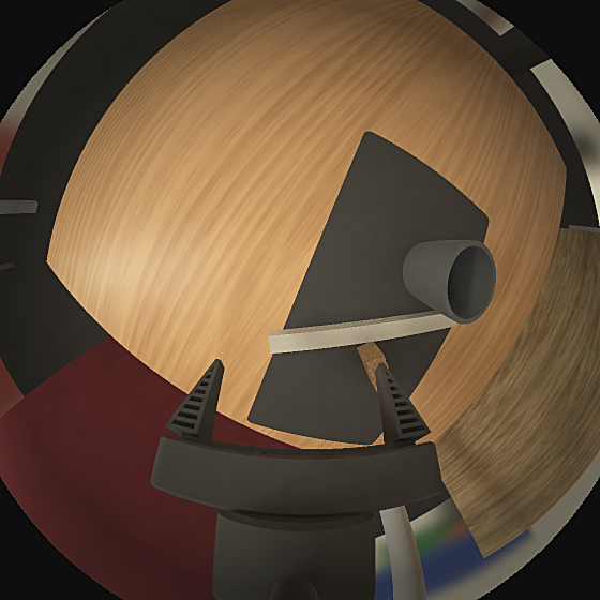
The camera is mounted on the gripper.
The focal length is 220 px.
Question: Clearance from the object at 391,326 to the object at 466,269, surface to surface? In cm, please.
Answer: 1.5 cm

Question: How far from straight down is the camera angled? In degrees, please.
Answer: 15°

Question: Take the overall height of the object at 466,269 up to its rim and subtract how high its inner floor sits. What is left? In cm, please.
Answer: 6.9 cm

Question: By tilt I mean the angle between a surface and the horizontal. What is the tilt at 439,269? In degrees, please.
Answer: 90°

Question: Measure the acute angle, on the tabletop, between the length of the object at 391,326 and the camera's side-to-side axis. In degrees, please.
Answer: 5°

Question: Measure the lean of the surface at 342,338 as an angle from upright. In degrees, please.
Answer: 90°

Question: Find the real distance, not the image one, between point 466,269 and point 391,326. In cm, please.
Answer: 10.2 cm

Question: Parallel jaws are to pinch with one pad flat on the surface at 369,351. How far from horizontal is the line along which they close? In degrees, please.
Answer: 0°

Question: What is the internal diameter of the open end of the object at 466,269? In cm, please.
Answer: 6.3 cm

